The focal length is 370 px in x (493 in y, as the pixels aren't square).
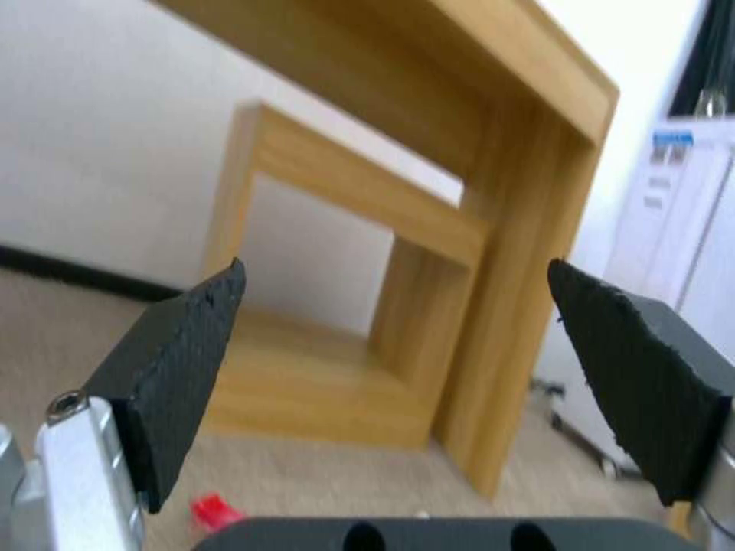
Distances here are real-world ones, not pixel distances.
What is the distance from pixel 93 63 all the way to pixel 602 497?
5.781 ft

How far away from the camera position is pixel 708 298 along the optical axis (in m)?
1.353

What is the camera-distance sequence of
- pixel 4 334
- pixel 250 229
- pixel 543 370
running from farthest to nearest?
pixel 543 370, pixel 250 229, pixel 4 334

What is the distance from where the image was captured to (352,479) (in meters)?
0.778

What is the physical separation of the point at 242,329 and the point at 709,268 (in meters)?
1.589

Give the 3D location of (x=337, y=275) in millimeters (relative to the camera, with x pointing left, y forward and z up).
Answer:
(112, 1318, 2)

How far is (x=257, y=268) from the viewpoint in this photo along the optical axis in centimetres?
118.4

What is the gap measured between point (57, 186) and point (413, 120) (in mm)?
928

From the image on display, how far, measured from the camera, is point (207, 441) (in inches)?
27.47

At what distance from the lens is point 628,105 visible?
67.38 inches

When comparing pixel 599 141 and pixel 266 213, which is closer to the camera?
pixel 599 141

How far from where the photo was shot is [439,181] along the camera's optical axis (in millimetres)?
1423

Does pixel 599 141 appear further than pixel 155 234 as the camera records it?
No

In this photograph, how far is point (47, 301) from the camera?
0.863 metres

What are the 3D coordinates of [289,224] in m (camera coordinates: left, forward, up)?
(0.257, 1.204, 0.125)

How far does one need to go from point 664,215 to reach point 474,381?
0.994 m

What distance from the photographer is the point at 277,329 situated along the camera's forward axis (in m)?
1.021

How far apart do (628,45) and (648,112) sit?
0.322m

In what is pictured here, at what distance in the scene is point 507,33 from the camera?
2.145 ft

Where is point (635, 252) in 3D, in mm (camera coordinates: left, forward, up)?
(-1043, 1438, 70)

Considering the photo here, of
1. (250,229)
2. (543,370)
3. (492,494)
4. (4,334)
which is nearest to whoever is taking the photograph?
(4,334)

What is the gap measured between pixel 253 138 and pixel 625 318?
673 millimetres

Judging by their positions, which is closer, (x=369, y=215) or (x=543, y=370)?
(x=369, y=215)
